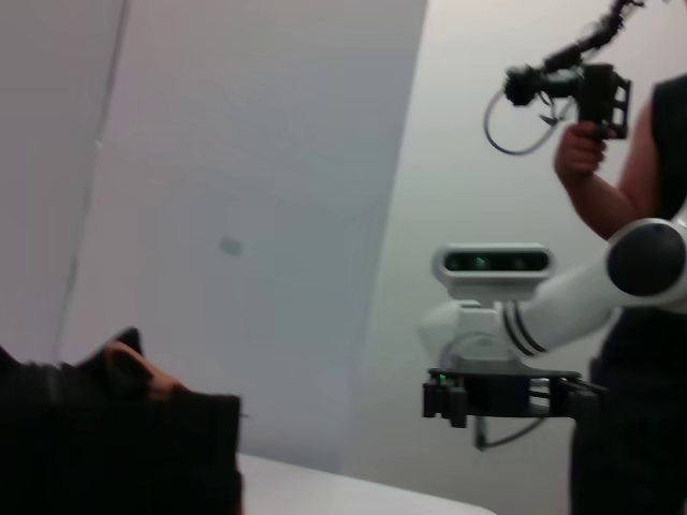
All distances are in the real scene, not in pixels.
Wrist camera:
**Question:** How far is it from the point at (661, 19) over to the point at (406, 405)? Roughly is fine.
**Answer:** 176 cm.

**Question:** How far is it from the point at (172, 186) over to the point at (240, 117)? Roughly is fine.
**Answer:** 13 cm.

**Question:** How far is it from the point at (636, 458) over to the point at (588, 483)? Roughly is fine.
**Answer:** 11 cm.

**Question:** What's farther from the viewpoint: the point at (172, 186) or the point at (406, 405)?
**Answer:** The point at (406, 405).

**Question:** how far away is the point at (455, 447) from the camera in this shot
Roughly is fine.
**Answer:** 284 cm.

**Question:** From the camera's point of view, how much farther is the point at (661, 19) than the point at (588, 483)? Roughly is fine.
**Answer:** 107 cm.

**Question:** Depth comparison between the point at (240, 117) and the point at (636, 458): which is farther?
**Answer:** The point at (636, 458).

